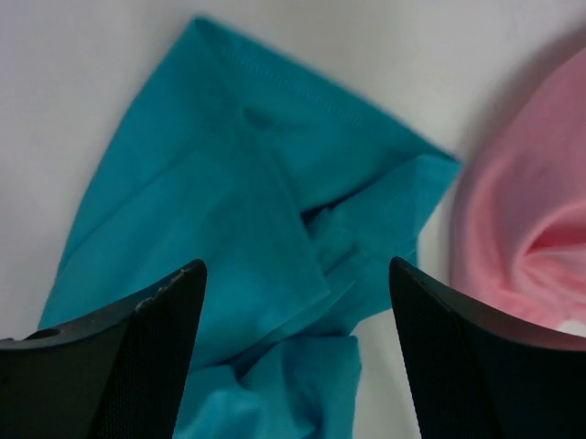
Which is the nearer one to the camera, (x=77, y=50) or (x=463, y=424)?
(x=463, y=424)

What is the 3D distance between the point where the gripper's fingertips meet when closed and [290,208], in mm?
64

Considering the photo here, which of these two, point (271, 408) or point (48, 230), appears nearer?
point (271, 408)

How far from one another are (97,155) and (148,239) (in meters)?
0.059

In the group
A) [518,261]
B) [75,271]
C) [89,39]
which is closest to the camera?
[89,39]

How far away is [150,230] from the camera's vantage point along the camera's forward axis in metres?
0.207

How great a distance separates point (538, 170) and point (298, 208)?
15.6 centimetres

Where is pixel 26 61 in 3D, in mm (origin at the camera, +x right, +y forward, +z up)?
(-146, 191, 86)

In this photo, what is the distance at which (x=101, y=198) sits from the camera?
0.209 m

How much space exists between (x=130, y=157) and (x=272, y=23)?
0.109 m

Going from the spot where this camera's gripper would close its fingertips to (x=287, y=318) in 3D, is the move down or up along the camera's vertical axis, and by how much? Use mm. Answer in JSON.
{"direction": "down", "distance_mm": 39}

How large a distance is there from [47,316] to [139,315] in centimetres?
18.2

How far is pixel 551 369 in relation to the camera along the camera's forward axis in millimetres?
52

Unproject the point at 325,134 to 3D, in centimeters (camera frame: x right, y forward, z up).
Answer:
(1.6, 21.0, 5.0)

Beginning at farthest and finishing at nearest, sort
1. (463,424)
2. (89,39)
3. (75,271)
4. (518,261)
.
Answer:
(518,261) > (75,271) > (89,39) > (463,424)

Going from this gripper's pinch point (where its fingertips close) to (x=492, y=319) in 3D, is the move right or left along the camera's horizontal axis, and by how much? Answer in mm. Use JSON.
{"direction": "right", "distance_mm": 49}

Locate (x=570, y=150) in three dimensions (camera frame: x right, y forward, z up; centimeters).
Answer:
(17.3, 22.5, 4.5)

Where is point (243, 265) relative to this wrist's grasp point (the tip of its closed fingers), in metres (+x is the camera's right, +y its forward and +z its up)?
(-0.031, 0.061, -0.008)

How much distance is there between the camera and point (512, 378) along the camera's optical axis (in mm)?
61

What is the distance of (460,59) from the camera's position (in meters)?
0.207

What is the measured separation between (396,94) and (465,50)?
4.6 cm

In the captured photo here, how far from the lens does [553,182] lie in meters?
0.225

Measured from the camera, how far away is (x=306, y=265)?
0.680 feet

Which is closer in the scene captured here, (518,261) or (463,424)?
(463,424)

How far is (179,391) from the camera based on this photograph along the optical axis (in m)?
0.114

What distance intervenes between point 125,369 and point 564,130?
26.5 cm

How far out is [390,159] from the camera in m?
0.215
